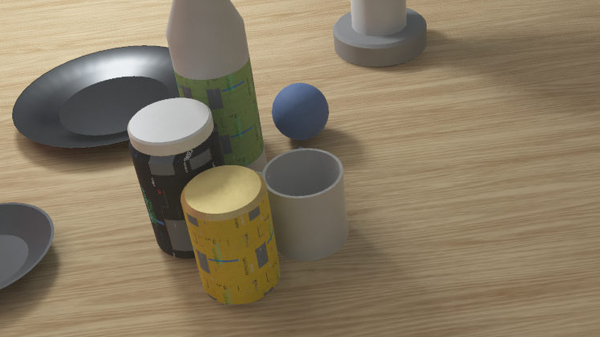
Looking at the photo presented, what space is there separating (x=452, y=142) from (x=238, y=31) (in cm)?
28.8

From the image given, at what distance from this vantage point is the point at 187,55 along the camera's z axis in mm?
681

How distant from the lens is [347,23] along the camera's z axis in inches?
39.95

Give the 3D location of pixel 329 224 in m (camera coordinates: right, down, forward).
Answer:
(0.028, 0.052, 0.678)

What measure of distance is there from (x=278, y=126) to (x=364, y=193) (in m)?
0.137

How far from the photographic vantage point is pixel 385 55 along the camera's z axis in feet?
3.157

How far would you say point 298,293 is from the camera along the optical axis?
66.5 centimetres

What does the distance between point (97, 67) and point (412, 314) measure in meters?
0.619

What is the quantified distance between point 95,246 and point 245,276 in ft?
0.645

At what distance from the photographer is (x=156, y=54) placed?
1.035 meters

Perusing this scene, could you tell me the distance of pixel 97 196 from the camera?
2.669 feet

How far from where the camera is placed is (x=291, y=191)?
0.735 meters

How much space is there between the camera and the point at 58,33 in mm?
1169

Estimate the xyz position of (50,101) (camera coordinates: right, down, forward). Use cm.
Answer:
(-33.4, -9.0, 97.7)

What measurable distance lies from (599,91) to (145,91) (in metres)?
0.581

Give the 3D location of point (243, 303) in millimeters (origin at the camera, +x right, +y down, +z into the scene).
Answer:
(-51, 122, 654)

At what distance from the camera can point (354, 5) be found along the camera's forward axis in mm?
970
